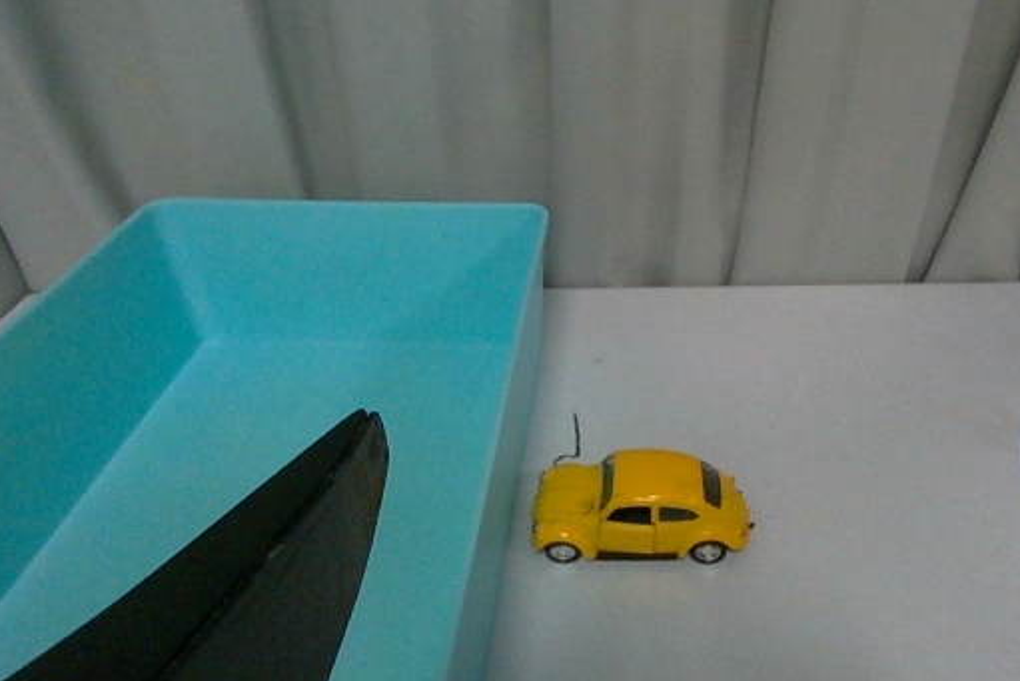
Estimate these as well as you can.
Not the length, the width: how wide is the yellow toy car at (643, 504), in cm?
5.0 cm
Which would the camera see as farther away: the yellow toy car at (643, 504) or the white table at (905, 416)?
the white table
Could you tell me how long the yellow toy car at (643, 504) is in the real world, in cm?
10.2 cm
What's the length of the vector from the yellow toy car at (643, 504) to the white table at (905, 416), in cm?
19.0 cm
